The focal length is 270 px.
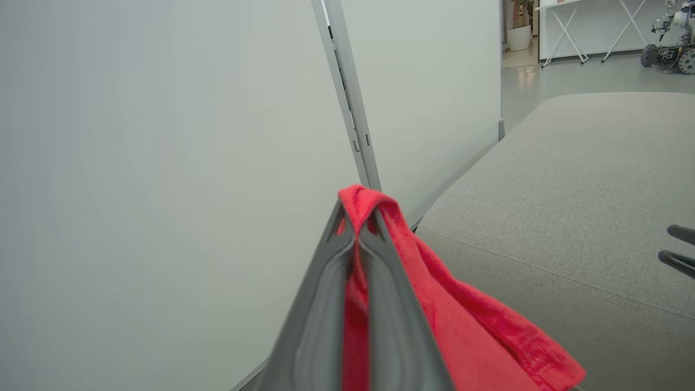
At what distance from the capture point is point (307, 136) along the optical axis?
664mm

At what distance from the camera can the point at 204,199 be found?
20.89 inches

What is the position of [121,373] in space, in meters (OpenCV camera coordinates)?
(-0.431, 0.357, 0.475)

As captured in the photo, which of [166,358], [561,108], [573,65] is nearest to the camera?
[166,358]

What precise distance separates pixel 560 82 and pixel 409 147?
2.88 metres

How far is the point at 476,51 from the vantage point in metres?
1.12

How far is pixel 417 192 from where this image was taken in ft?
3.33

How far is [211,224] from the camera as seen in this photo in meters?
0.55

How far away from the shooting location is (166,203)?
0.49 m

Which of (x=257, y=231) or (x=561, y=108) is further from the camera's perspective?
(x=561, y=108)

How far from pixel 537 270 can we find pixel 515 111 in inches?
92.17

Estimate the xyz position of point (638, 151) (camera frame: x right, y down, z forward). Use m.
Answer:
(0.679, -0.083, 0.581)

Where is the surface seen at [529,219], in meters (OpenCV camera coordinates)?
(0.353, 0.062, 0.506)

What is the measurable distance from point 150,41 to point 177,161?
20.6 cm

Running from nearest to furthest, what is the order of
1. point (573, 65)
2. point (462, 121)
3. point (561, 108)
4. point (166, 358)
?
point (166, 358)
point (561, 108)
point (462, 121)
point (573, 65)

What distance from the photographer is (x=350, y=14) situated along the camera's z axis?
68.2cm

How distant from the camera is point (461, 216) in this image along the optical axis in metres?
0.58

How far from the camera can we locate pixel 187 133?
1.610 ft

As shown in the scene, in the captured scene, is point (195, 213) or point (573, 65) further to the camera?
point (573, 65)

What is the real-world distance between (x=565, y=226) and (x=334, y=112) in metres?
0.56

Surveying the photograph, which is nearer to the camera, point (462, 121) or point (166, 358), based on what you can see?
point (166, 358)

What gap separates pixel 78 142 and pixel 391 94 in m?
0.74

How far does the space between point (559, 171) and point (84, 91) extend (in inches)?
36.28
